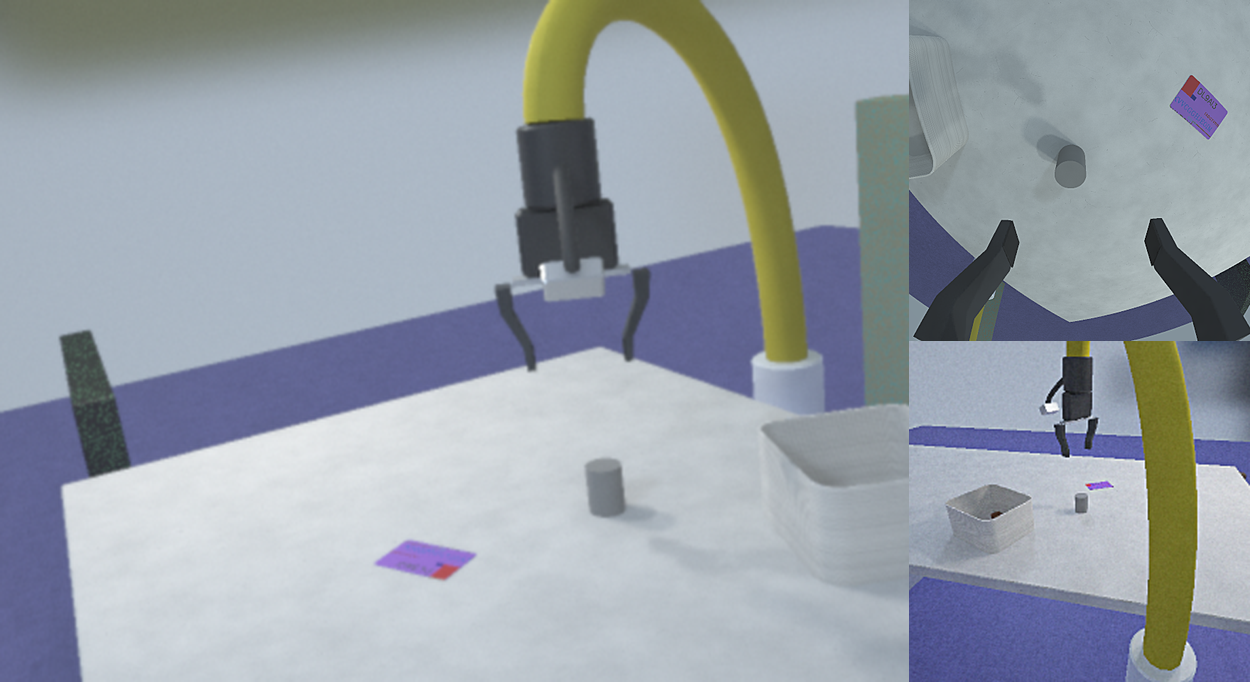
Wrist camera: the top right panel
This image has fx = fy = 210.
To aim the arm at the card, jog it 16.1 cm right and 4.9 cm up.
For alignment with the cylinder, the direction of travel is left.
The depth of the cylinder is 22.8 cm.
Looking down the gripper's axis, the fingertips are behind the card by 16.2 cm.
